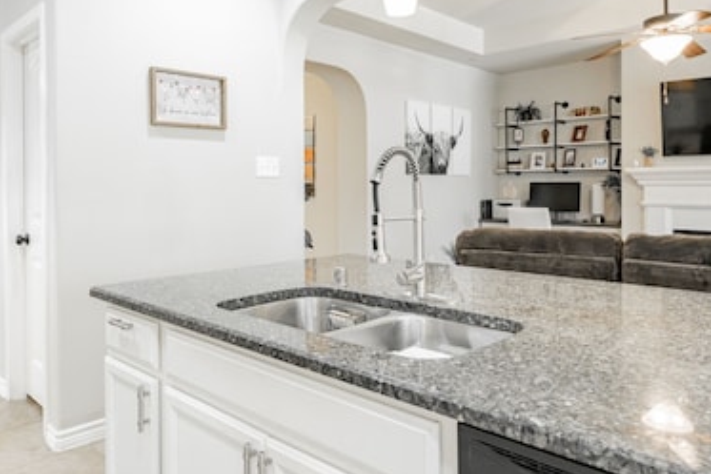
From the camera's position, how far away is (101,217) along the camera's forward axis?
276cm

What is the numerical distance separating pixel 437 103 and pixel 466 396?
210 inches

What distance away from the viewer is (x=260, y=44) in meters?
3.42

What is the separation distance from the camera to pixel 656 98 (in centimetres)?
551

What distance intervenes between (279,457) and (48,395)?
2023 mm

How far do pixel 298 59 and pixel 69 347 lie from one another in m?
2.18

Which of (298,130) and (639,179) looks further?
(639,179)

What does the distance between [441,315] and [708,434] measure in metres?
0.80

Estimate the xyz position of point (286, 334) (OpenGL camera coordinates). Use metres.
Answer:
(-0.16, -0.21, -1.29)

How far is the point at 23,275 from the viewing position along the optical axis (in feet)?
10.9

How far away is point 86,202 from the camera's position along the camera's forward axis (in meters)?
2.69

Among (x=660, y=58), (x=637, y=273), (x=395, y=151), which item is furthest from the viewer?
(x=660, y=58)

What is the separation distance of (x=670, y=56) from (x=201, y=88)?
10.4 feet

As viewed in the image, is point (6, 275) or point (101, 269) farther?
point (6, 275)

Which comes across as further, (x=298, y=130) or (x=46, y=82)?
(x=298, y=130)

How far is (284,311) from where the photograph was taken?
1850 mm

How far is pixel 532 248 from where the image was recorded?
291 cm

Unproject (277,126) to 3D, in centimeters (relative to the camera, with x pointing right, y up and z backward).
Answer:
(-50, 71, -356)

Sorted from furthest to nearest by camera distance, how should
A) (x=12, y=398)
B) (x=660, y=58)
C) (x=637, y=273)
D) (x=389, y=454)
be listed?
(x=660, y=58) → (x=12, y=398) → (x=637, y=273) → (x=389, y=454)

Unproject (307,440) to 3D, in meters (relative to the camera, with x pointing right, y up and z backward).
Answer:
(-0.10, -0.40, -1.18)

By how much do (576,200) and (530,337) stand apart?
18.9 ft

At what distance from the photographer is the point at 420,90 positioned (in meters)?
5.70

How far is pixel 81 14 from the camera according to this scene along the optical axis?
2.60 meters
